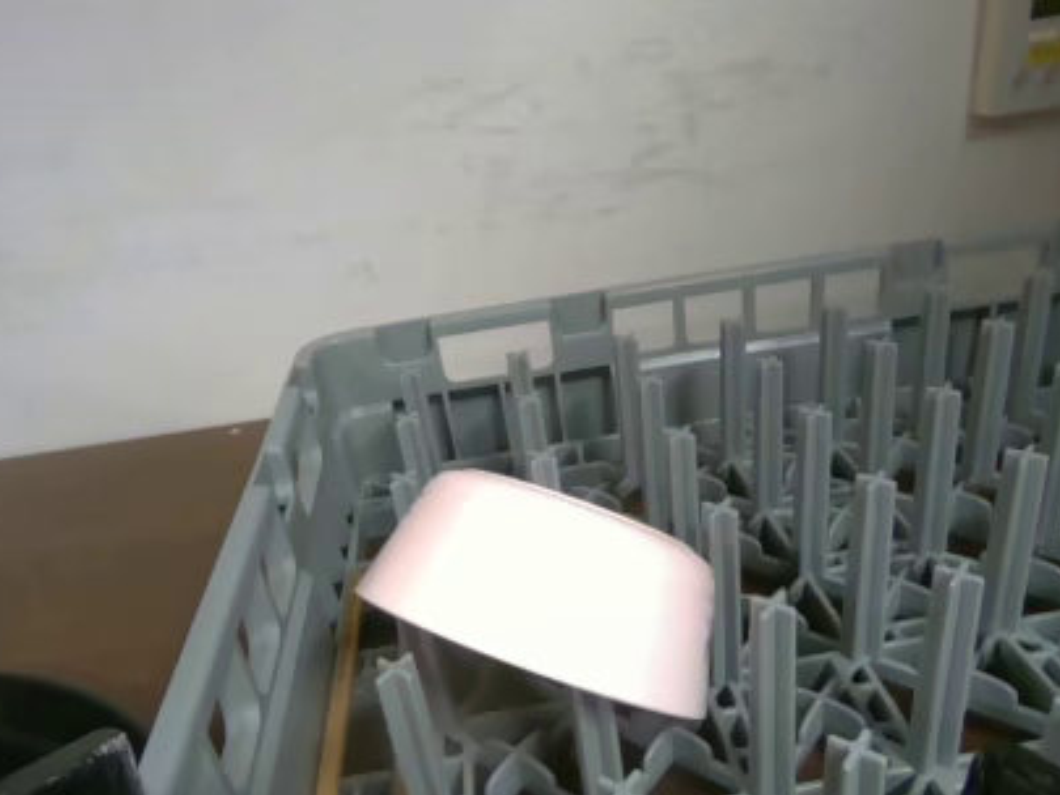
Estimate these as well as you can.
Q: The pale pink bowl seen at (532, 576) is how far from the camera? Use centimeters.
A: 23.6 cm
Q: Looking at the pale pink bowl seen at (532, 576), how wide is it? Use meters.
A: 0.051 m
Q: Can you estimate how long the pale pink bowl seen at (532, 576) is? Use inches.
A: 3.9 in
